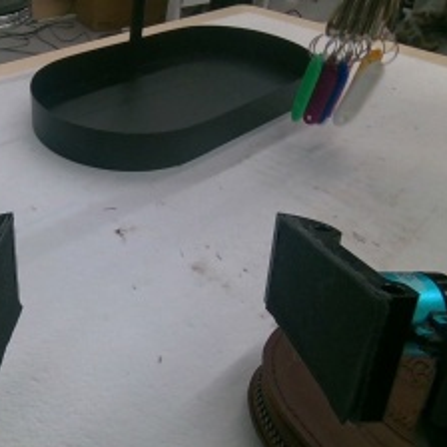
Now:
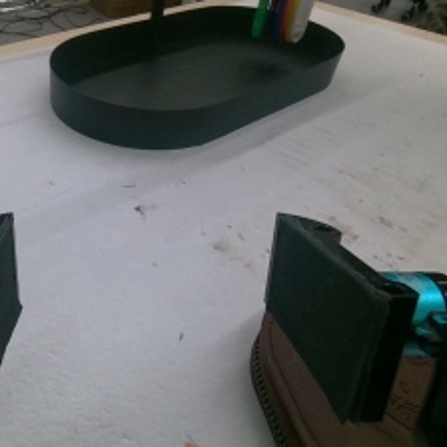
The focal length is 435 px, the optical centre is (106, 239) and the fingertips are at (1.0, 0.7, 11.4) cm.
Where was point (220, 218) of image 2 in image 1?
[199, 238]
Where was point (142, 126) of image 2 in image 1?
[122, 149]
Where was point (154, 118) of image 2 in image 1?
[133, 141]
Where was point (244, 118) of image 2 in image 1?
[223, 137]
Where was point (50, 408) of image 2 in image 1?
[32, 436]
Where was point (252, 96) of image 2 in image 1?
[231, 115]
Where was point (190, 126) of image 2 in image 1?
[170, 146]
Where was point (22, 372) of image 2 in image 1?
[4, 400]
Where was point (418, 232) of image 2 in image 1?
[389, 246]
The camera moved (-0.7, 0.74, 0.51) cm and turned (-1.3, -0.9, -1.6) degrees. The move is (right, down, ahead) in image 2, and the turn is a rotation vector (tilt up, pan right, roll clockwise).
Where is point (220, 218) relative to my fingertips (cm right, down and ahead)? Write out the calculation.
Same point in image 1: (199, 238)
Lens distortion: small
Corrected for the turn = (199, 238) rotated by (1.3, 0.9, 1.6) degrees = (206, 231)
Shift in x = 206 - 220 = -14 px
Pixels from centre = 206 - 106 = 100 px
Depth = (focal length × move right - pixels from centre × move ahead) / shift = (435 × (-0.7) - 100 × 0.51) / (-14) = (-304.5 - 51) / (-14) = -355.5 / (-14) = 25.4 cm
Right of the camera = (x - centre x) × depth / focal length = (220 - 106) × 25.4 / 435 = 6.7 cm
Down from the camera = (y - centre y) × depth / focal length = (218 - 239) × 25.4 / 435 = -1.2 cm
Offset = (right, down, depth) - fingertips = (6.7, -1.2, 25.4) - (1.0, 0.7, 11.4) = (5.7, -1.9, 14.0) cm
Between the fingers? no
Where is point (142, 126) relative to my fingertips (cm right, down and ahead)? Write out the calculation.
Same point in image 1: (122, 149)
Lens distortion: small
Corrected for the turn = (122, 149) rotated by (1.3, 0.9, 1.6) degrees = (132, 139)
Shift in y = 139 - 126 = 13 px
Pixels from centre = 139 - 239 = -100 px
Depth = (focal length × move down - pixels from centre × move ahead) / shift = (435 × 0.74 - (-100) × 0.51) / 13 = (321.9 - (-51)) / 13 = 372.9 / 13 = 28.7 cm
Right of the camera = (x - centre x) × depth / focal length = (142 - 106) × 28.7 / 435 = 2.4 cm
Down from the camera = (y - centre y) × depth / focal length = (126 - 239) × 28.7 / 435 = -7.5 cm
Offset = (right, down, depth) - fingertips = (2.4, -7.5, 28.7) - (1.0, 0.7, 11.4) = (1.4, -8.2, 17.3) cm
Between the fingers? no
